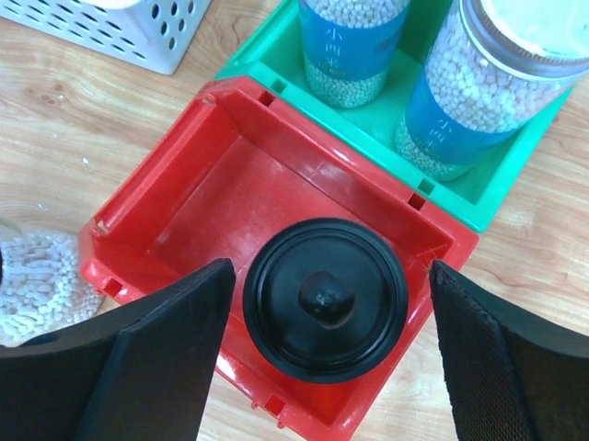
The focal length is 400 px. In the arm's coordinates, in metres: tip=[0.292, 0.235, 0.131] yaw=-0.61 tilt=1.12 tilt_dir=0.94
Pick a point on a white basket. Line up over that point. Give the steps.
White basket: pixel (142, 32)
Where the gripper would land: (327, 270)
Error right in the picture ~ -0.107 m
Error up in the picture ~ 0.139 m
Picture right, in the arm's axes = (cos(yaw), sin(yaw)) = (cos(-0.61), sin(-0.61)) = (0.820, -0.573)
Picture up, in the arm's axes = (-sin(yaw), cos(yaw)) = (0.573, 0.820)
Move = error right * picture right + error up * picture up = -0.107 * (0.820, -0.573) + 0.139 * (0.573, 0.820) = (-0.008, 0.175) m
Goal = tip + move = (0.292, 0.235) + (-0.008, 0.175) = (0.284, 0.410) m
Length of the move = sqrt((-0.008)**2 + 0.175**2) = 0.175 m
Lined up already (within 0.02 m)? 0.175 >= 0.02, so no
